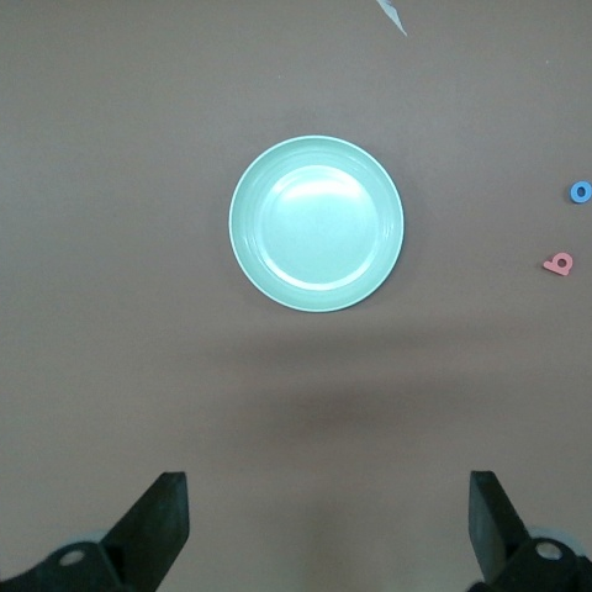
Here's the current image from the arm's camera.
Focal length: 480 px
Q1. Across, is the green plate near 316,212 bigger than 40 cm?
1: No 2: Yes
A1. 1

